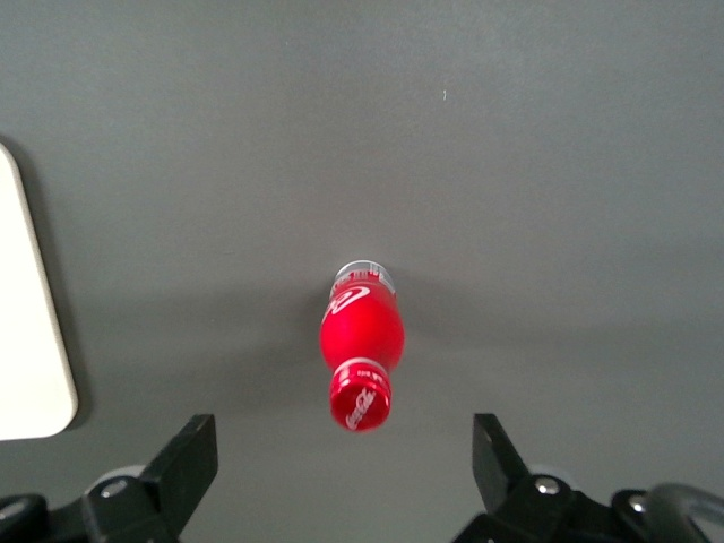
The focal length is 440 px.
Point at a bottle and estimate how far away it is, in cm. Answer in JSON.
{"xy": [363, 330], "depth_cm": 22.4}
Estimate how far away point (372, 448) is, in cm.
39.0
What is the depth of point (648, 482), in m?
0.399
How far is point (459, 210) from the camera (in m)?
0.343
